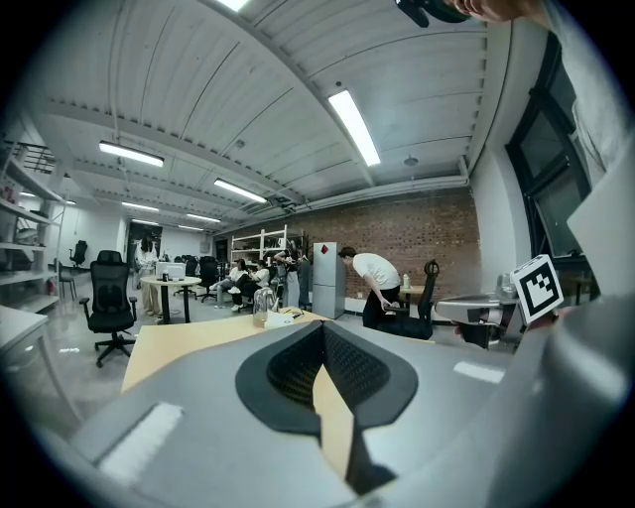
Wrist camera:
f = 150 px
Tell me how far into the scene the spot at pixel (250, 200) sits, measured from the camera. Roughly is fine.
13ft from the camera.
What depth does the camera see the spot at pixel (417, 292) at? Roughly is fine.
Roughly 6ft.
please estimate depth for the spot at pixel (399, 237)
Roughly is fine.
9ft from the camera.
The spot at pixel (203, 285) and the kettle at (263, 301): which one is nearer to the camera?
It looks like the kettle at (263, 301) is nearer.
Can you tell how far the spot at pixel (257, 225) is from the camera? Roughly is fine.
Maybe 16ft.
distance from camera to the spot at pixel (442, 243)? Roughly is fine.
Its depth is about 7ft.
